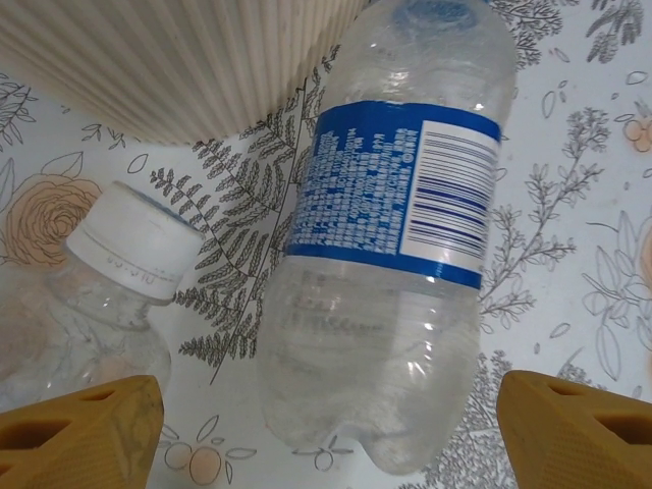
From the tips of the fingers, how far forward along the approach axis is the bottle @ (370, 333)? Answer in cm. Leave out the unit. 0.6
